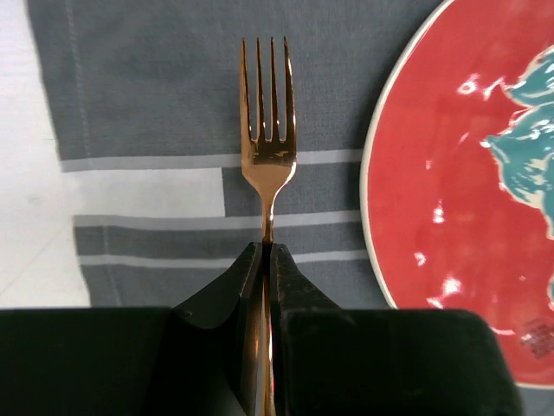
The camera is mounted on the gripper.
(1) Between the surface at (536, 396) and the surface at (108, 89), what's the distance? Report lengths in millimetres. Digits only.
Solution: 293
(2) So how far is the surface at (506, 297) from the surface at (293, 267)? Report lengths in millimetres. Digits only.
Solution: 135
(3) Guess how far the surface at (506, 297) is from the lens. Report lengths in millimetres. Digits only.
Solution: 177
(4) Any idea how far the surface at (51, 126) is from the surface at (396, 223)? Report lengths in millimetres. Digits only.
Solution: 176
